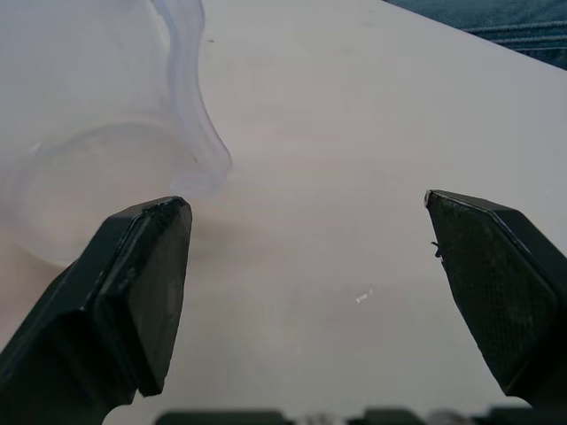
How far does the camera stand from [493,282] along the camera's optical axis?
0.231ft

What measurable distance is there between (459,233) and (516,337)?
2.7cm

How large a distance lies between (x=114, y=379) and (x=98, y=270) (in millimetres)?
21

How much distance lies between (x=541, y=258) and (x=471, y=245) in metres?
0.017

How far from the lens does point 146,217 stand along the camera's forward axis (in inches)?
2.85

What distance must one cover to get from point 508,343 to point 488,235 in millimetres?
21

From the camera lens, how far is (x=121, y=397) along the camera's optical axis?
0.063 m

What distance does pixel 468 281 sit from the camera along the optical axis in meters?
0.080

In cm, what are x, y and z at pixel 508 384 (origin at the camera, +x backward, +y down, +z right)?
(-6.6, 3.4, 4.4)

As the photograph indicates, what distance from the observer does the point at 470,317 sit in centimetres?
7.9

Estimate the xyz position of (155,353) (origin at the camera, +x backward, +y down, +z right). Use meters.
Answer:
(-0.067, 0.028, -0.025)

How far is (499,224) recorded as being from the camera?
0.228ft

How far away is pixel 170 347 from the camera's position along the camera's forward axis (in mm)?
74

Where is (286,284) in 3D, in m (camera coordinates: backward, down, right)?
(-0.139, 0.029, 0.001)

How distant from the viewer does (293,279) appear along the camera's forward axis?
140mm

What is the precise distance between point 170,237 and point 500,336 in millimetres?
73

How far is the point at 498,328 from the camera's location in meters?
0.069
